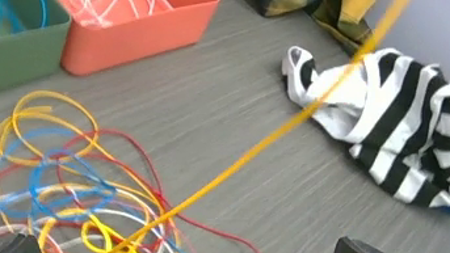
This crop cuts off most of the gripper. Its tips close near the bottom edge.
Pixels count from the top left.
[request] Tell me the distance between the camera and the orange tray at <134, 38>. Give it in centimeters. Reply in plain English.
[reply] Roughly 48.8 cm from the viewpoint.
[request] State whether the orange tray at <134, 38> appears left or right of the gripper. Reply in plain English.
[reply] Easy: left.
